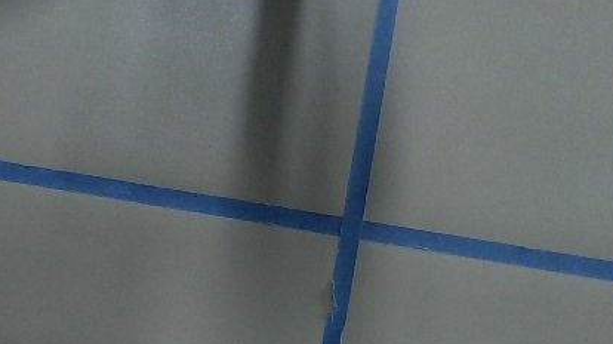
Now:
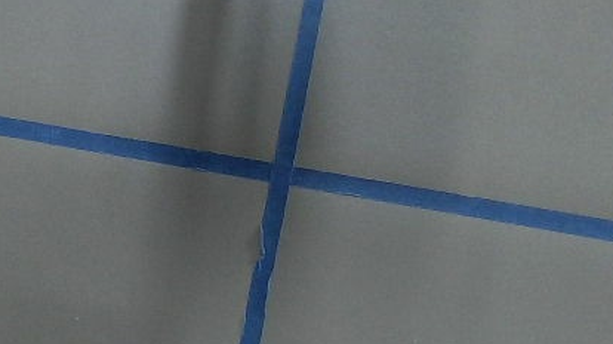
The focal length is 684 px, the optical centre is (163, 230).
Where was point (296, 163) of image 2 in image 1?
[366, 218]
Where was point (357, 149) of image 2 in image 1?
[425, 203]
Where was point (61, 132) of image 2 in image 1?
[128, 188]
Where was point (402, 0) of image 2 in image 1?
[465, 57]
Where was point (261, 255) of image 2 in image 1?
[333, 310]
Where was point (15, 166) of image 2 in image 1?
[82, 222]
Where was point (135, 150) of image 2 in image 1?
[204, 205]
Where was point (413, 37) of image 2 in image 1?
[478, 93]
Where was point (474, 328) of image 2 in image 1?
out of view
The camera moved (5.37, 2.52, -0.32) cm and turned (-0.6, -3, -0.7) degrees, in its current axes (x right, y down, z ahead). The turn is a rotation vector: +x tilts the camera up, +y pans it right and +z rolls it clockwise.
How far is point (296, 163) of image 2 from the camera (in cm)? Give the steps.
In image 1: (366, 218)
Lens distortion: small
Without the rotation = (366, 218) rotated by (0.6, 3, 0.7) degrees = (406, 213)
Shift in x = 406 − 296 = 110 px
Pixels from centre = 406 − 163 = 243 px
Depth = (focal length × move right − pixels from centre × move ahead) ÷ shift = (684 × 5.37 − 243 × (-0.32)) ÷ 110 = (3673.08 − (-77.76)) ÷ 110 = 3750.84 ÷ 110 = 34.1 cm
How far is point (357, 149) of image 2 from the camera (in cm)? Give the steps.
In image 1: (425, 203)
Lens distortion: small
Without the rotation = (425, 203) rotated by (0.6, 3, 0.7) degrees = (467, 199)
Shift in x = 467 − 357 = 110 px
Pixels from centre = 467 − 163 = 304 px
Depth = (focal length × move right − pixels from centre × move ahead) ÷ shift = (684 × 5.37 − 304 × (-0.32)) ÷ 110 = (3673.08 − (-97.28)) ÷ 110 = 3770.36 ÷ 110 = 34.3 cm
